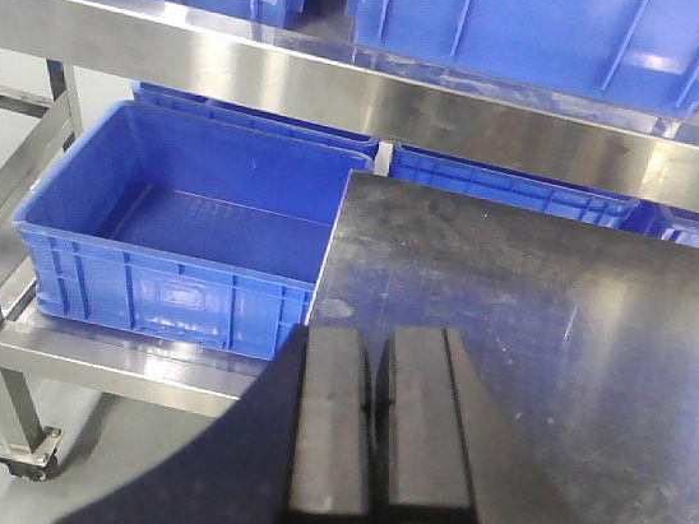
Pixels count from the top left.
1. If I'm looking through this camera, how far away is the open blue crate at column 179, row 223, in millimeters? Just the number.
937
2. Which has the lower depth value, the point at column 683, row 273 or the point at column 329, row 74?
point at column 329, row 74
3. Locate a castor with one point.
column 26, row 458
